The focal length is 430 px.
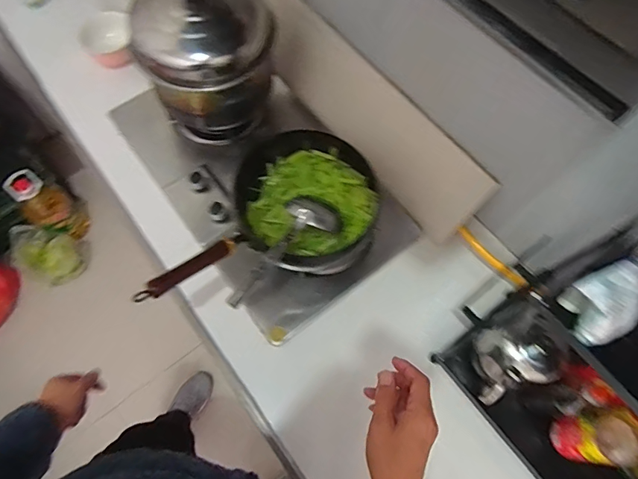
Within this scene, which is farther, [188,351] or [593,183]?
[188,351]

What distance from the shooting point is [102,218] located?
5.562 ft

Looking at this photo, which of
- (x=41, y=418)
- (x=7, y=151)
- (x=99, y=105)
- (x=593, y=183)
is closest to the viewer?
(x=41, y=418)

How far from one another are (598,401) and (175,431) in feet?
2.688

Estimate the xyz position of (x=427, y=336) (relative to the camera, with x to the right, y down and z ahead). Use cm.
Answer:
(21.5, 19.4, 86.8)

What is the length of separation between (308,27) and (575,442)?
96.3 cm

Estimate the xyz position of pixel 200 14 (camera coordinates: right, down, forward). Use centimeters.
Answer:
(-21.4, -40.3, 75.9)

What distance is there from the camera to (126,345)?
4.826ft

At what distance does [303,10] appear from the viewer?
96.9 centimetres

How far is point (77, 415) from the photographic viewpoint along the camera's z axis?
0.667 m

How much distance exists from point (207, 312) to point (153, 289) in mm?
230

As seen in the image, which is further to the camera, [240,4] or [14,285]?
[14,285]

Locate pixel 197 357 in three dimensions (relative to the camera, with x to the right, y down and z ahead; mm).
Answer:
(-422, 411, 1473)

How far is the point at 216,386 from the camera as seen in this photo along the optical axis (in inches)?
56.00

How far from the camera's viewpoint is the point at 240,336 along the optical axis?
83.2 cm

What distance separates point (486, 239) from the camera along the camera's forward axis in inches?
31.82

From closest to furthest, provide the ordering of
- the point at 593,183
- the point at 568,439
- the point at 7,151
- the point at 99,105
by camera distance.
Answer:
the point at 593,183 < the point at 568,439 < the point at 99,105 < the point at 7,151

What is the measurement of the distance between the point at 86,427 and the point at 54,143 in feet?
3.163

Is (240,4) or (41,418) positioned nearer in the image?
(41,418)

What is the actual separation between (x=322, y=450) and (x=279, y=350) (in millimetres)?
428

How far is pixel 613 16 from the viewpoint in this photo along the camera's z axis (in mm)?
635

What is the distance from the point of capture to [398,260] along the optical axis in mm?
889

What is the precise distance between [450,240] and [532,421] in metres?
0.360
